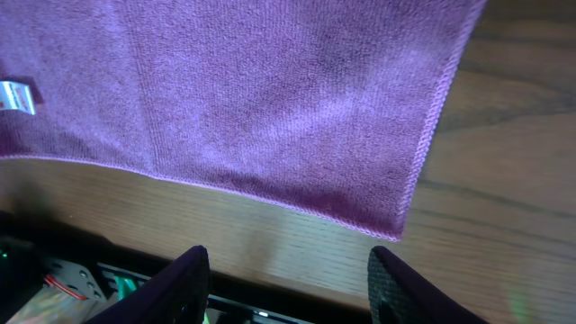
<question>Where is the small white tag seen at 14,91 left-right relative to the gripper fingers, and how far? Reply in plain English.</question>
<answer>Just about 19.6 cm left.</answer>
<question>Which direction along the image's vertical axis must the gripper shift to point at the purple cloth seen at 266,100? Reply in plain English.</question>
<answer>I'd say up.</answer>
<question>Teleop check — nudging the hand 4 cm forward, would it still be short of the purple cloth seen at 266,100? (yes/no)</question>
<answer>Yes</answer>
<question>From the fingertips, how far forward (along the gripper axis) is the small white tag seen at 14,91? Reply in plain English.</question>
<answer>Close to 13.7 cm.</answer>
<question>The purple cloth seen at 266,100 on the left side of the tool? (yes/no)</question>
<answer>Yes</answer>
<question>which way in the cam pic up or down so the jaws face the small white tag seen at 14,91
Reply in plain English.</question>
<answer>Up from the camera's view.</answer>
